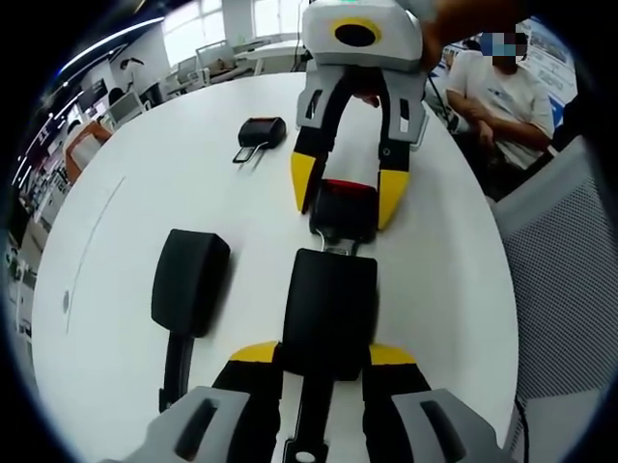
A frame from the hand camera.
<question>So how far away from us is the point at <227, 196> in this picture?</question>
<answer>18.5 cm.</answer>
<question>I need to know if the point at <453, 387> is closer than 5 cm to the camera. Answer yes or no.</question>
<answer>No.</answer>
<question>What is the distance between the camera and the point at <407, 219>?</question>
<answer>17.1 cm.</answer>
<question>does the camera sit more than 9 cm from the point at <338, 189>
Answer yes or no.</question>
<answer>Yes.</answer>
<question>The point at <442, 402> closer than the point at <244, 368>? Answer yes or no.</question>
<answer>Yes.</answer>
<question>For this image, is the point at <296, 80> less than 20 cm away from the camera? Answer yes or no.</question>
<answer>No.</answer>
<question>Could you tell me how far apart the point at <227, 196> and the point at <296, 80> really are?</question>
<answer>41.2 cm.</answer>
